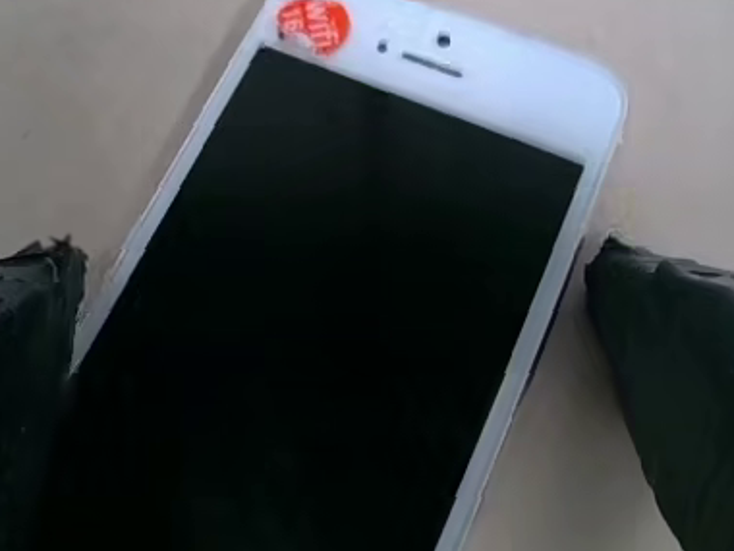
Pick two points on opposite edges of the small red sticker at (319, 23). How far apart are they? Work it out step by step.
Physical span ≈ 1.2 cm
Edge pixels: (284, 6), (346, 37)
Apparent span = √((346 − 284)² + (37 − 6)²) = 69 px
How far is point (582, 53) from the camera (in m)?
0.113
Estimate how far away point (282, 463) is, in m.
0.094
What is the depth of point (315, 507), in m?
0.092
